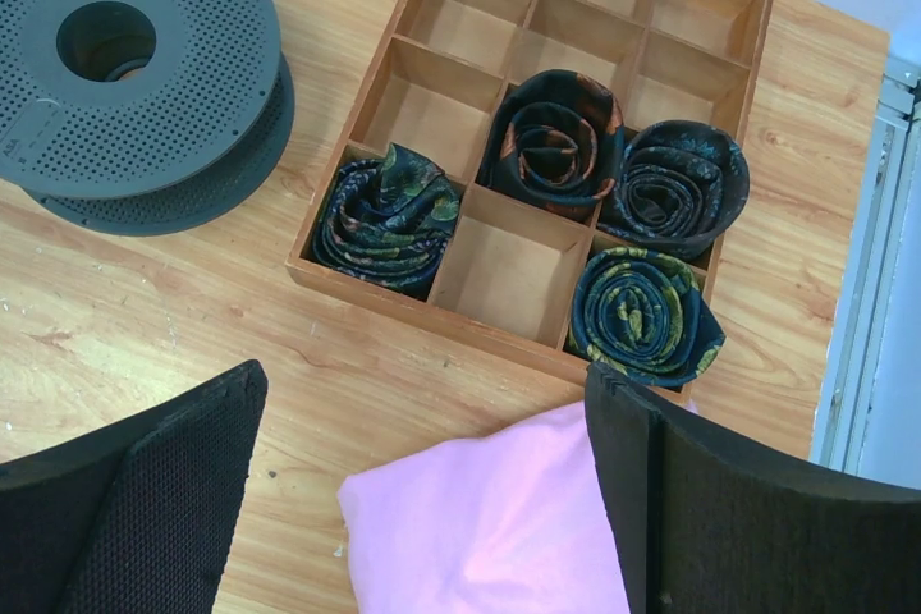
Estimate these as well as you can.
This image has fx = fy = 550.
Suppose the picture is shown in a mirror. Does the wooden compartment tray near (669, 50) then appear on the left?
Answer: Yes
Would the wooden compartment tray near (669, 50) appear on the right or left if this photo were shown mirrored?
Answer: Left
